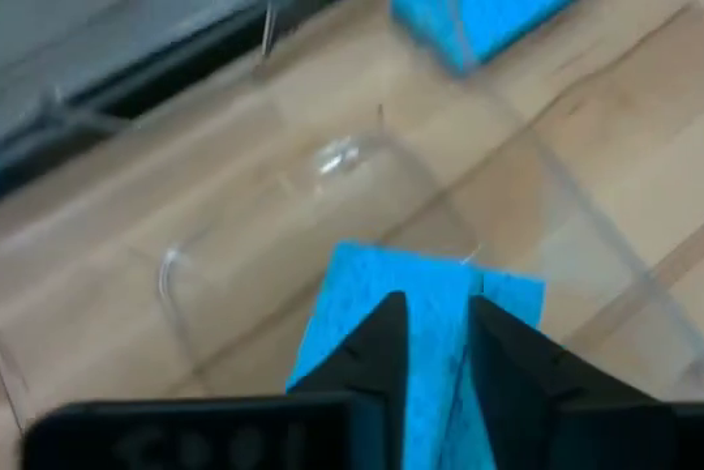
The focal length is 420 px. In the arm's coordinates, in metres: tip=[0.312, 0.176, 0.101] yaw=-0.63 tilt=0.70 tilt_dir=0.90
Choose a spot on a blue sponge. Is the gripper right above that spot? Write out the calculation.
Blue sponge: pixel (468, 50)
Going straight down, the gripper lands at: (419, 348)
Offset right in the image ≈ 0.037 m
Offset up in the image ≈ 0.198 m
Image right, in the arm's axes = (cos(yaw), sin(yaw)) = (cos(-0.63), sin(-0.63)) = (0.808, -0.589)
Image up, in the arm's axes = (-sin(yaw), cos(yaw)) = (0.589, 0.808)
Move = offset right × image right + offset up × image up = 0.037 × (0.808, -0.589) + 0.198 × (0.589, 0.808) = (0.147, 0.138) m
Target = tip + move = (0.312, 0.176) + (0.147, 0.138) = (0.459, 0.314) m
Length of the move = √(0.147² + 0.138²) = 0.202 m
Lined up (within 0.02 m)? 0.202 ≥ 0.02, so no
